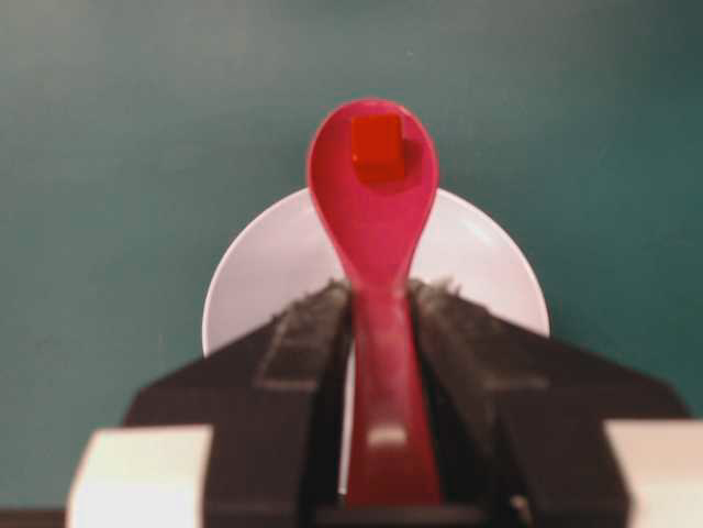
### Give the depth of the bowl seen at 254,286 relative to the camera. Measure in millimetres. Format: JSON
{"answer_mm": 346}

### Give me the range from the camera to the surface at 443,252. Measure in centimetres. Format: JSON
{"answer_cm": 36.9}

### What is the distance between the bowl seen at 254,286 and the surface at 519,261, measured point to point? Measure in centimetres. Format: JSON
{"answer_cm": 12.7}

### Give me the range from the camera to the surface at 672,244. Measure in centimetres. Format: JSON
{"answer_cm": 41.5}

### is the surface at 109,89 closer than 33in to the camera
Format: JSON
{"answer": true}

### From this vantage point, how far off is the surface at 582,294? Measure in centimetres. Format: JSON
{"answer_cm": 39.9}

